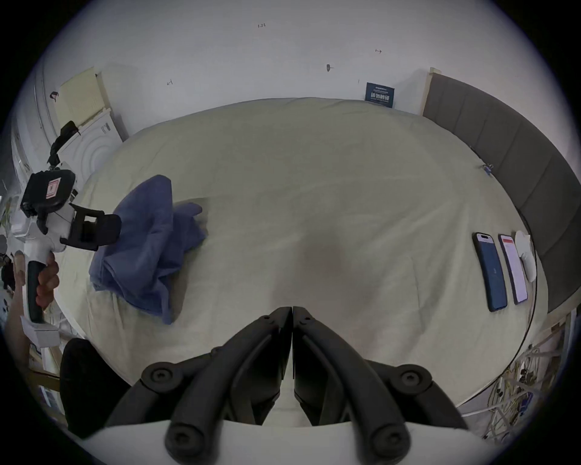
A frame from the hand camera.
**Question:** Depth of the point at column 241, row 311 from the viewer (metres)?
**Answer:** 0.169 m.

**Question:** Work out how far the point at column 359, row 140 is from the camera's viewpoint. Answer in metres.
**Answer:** 0.363 m.

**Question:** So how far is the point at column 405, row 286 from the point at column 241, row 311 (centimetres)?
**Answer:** 19.2 cm.

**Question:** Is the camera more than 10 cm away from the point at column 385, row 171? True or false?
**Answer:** True.

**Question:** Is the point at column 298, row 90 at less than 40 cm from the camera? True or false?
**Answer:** False.

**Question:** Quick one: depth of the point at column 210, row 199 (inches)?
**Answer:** 10.4 in.

